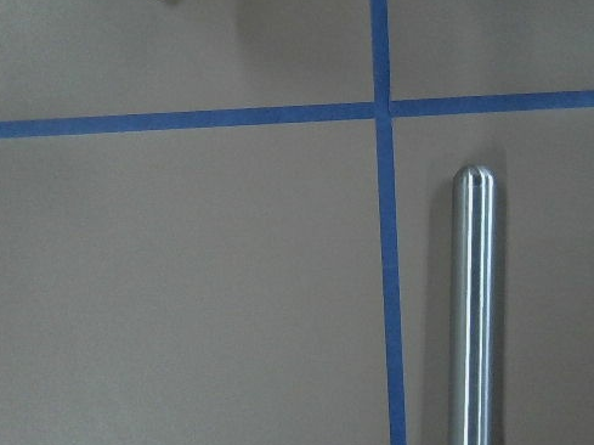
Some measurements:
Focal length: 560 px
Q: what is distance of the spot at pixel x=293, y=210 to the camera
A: The depth is 340 mm.
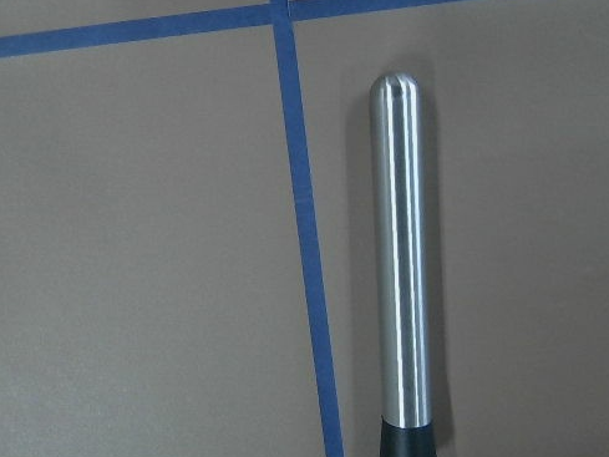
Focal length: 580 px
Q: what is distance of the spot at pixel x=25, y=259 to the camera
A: The depth is 300 mm.
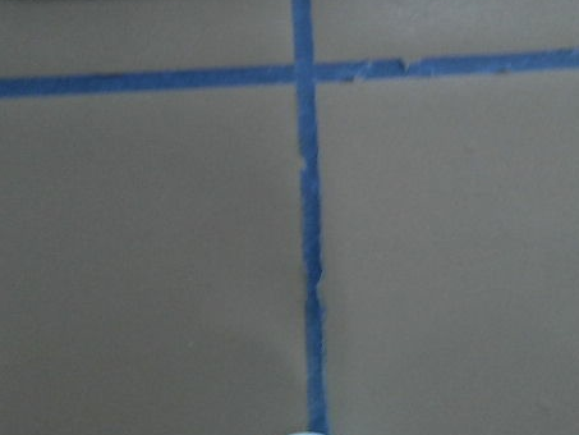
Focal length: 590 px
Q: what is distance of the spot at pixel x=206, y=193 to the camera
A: The depth is 288 mm.
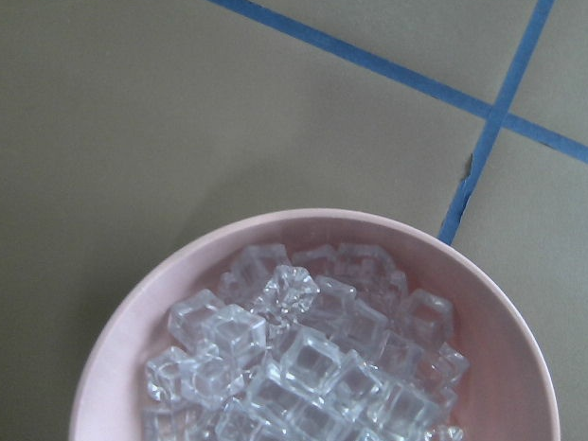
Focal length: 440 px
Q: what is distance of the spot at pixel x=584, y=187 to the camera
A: The depth is 280 mm.
